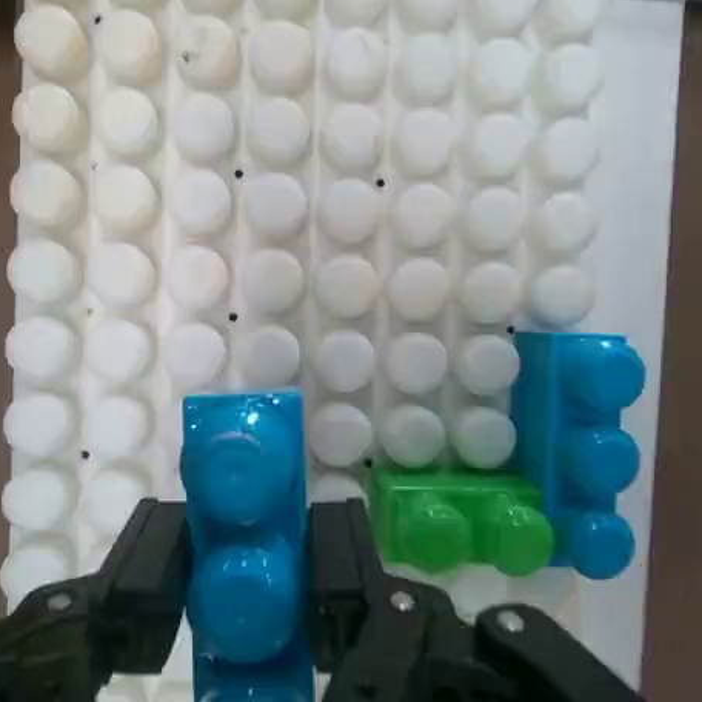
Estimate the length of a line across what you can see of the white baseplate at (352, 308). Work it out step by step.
Real size ≈ 29.3 cm
Endpoints: (12, 287), (660, 328)
Size in pixels = √((660 - 12)² + (328 - 287)²) = 649 px
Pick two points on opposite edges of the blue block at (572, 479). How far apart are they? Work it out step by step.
Real size ≈ 8.7 cm
Endpoints: (568, 564), (580, 335)
Size in pixels = √((580 - 568)² + (564 - 335)²) = 229 px
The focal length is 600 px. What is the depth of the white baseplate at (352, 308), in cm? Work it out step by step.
Depth = focal length · real size / size in pixels = 600 · 29.3 / 649 = 27.1 cm
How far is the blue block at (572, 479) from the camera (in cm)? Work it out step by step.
Depth = focal length · real size / size in pixels = 600 · 8.7 / 229 = 22.8 cm
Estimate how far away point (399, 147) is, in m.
0.251
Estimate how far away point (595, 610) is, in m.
0.284
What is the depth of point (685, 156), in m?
0.289
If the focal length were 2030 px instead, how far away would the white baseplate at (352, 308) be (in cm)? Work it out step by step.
Depth = focal length · real size / size in pixels = 2030 · 29.3 / 649 = 91.6 cm
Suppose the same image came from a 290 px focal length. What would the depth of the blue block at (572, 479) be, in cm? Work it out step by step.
Depth = focal length · real size / size in pixels = 290 · 8.7 / 229 = 11.0 cm
